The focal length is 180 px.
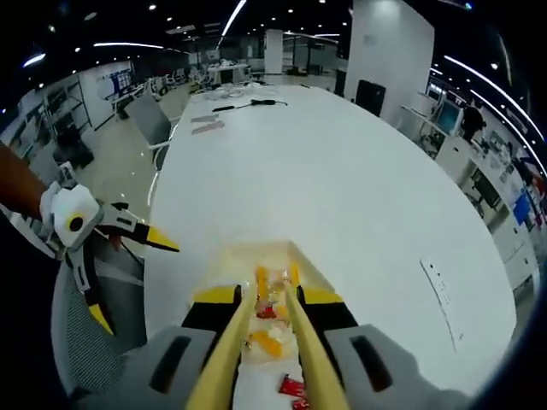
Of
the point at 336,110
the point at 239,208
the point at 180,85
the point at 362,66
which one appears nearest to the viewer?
the point at 239,208

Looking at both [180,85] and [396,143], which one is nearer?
[396,143]

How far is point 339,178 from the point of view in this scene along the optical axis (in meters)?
0.465

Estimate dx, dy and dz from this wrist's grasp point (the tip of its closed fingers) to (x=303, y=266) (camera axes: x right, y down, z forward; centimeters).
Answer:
(4.3, 4.3, 15.3)

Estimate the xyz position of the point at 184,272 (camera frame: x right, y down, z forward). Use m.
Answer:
(-0.158, 0.119, 0.287)

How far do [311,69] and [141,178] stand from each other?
18.030ft

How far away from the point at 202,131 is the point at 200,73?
5.816m

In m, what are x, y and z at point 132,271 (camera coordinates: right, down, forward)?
(-0.285, 0.132, 0.272)

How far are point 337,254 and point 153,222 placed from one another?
40.5 centimetres

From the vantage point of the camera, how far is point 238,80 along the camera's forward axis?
4144 millimetres

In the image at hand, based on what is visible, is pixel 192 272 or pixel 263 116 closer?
pixel 192 272

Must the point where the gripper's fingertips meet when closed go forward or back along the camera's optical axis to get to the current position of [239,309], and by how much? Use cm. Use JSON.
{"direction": "back", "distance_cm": 5.6}

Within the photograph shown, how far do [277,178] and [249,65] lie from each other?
18.439 feet

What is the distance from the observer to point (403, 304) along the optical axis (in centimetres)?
23.7

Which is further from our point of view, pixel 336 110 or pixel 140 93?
pixel 140 93

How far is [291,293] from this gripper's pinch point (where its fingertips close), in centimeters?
3.2

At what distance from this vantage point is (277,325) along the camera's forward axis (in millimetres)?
221

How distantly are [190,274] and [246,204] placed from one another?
0.193m

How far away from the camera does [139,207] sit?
1504 mm

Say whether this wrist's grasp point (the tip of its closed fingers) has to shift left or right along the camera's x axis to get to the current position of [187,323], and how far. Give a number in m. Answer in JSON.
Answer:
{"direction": "left", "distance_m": 0.048}

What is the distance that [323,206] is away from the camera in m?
0.399

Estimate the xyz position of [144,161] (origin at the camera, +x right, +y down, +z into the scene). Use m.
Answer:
(-1.780, -0.640, 2.041)

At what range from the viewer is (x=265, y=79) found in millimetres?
4073

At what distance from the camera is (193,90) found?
4.029 m

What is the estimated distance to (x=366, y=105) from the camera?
2.015 m

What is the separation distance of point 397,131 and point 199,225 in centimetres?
110.6

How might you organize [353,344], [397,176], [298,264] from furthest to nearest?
[397,176], [298,264], [353,344]
